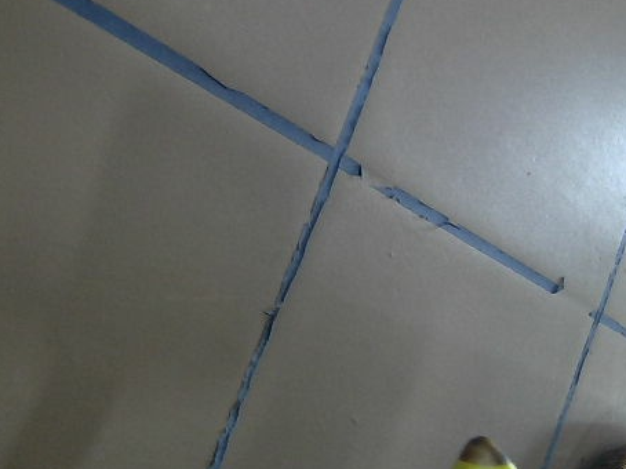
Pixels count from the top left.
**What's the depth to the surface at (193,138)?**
Around 36.0 centimeters

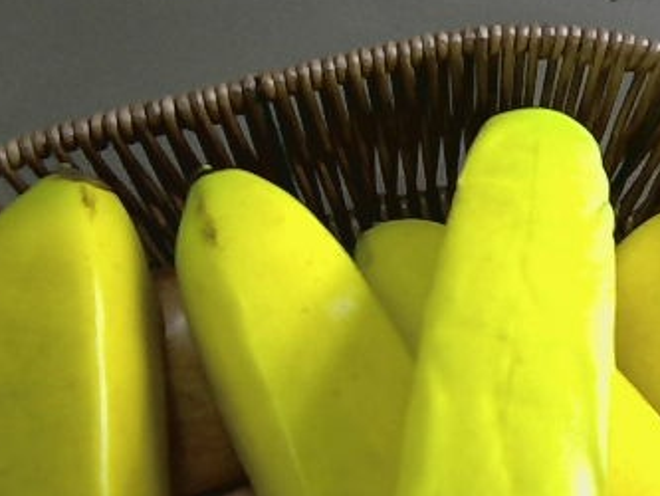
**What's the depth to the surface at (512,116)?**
Around 17.6 centimeters

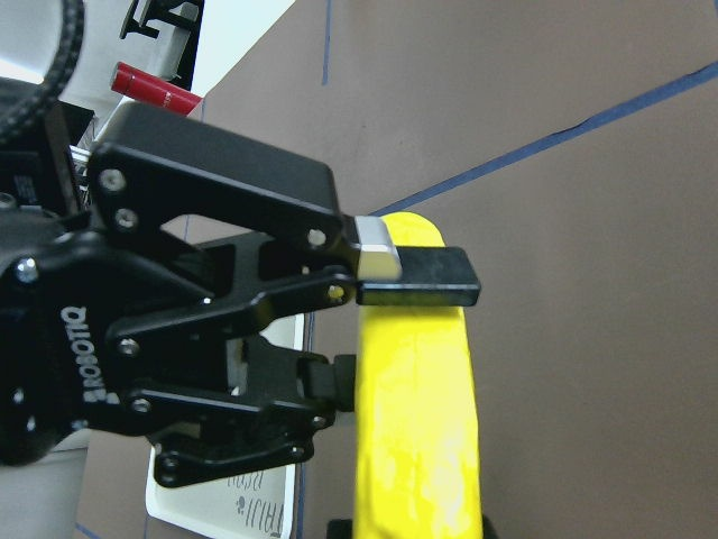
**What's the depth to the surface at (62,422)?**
Around 14.8 centimeters

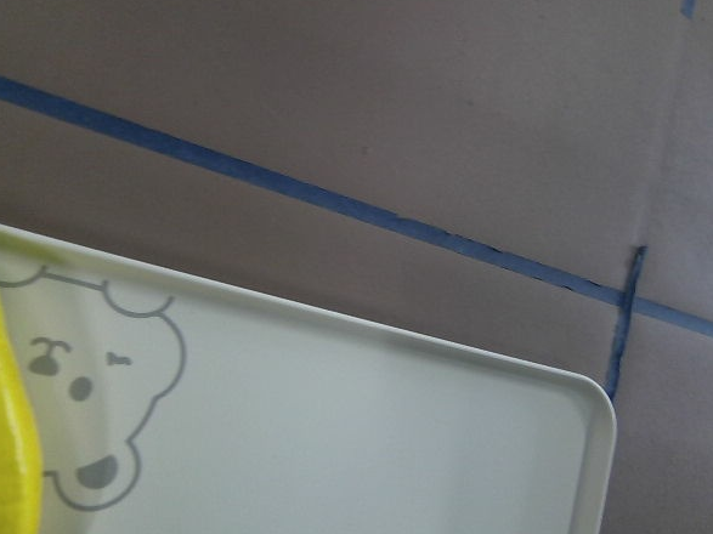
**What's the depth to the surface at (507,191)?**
Around 33.2 centimeters

